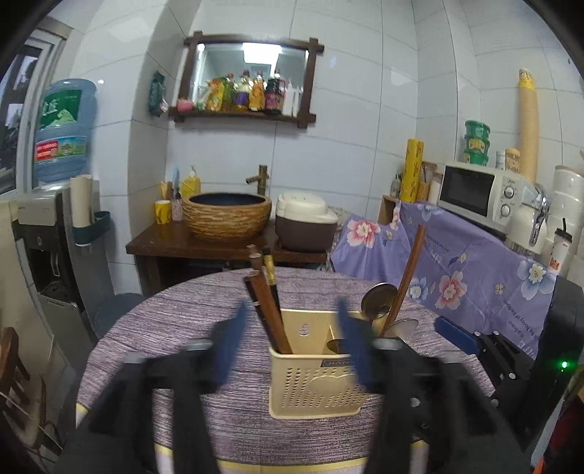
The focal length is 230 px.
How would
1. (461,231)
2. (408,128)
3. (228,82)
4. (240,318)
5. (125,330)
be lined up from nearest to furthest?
1. (240,318)
2. (125,330)
3. (461,231)
4. (228,82)
5. (408,128)

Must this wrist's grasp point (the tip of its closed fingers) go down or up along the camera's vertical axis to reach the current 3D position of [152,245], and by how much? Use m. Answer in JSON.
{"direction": "up", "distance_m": 0.034}

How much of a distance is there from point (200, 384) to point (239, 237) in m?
0.794

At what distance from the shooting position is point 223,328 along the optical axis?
91 millimetres

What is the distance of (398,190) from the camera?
3.979 ft

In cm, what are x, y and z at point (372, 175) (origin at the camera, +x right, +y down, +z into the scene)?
(48.4, -42.2, 124.8)

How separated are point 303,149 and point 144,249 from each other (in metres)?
0.916

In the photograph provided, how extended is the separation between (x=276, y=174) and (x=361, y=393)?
1102 mm

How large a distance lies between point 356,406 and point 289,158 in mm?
1133

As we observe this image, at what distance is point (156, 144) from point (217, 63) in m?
0.564

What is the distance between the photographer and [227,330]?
89 mm

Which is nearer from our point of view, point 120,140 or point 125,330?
point 125,330

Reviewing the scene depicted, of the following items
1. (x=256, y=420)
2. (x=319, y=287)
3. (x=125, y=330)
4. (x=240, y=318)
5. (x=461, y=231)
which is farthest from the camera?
(x=461, y=231)

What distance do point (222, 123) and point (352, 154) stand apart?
0.739 m

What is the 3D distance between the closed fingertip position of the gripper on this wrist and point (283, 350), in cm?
8.6

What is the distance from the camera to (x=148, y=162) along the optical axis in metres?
0.819

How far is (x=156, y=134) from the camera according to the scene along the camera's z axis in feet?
2.726

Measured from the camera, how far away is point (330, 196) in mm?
1255

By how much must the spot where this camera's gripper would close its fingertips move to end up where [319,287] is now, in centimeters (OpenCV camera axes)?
(7.1, 7.8, 45.8)

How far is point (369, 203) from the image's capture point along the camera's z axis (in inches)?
51.67

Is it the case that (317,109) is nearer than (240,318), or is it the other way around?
(240,318)

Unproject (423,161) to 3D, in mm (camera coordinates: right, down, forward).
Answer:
(733, -468, 1035)

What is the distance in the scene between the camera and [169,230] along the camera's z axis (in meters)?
0.891

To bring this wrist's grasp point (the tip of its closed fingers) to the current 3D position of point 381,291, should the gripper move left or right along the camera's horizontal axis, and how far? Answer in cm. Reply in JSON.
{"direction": "right", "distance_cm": 10.1}

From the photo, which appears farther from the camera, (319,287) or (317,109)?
(317,109)

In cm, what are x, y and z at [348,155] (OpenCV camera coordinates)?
(31.8, -51.0, 118.2)

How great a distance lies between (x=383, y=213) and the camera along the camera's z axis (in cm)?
131.0
